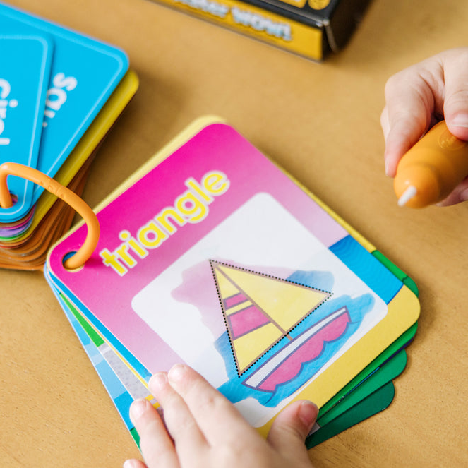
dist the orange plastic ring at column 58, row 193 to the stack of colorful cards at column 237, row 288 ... 5.5 centimeters
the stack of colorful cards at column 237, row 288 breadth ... 8.4 centimeters
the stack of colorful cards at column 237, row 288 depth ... 23.7 centimeters
